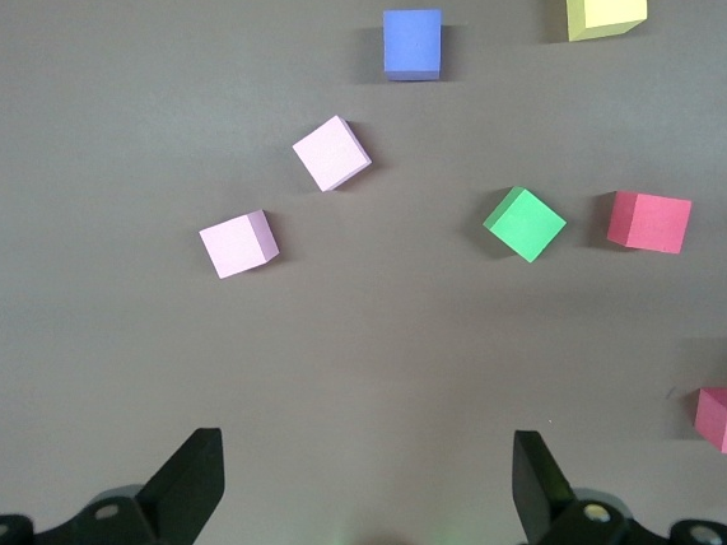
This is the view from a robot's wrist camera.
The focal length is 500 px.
quick check: the pink block at (239, 245) left or right of the tool tip
Left.
What's the left-right and up-down distance between where the gripper is pointing and the green block at (520, 222) (cm)?
Right: 14.5 centimetres, up: 8.4 centimetres.
End effector frame, image vertical: up or down toward the pink block at (239, 245)?
Up.
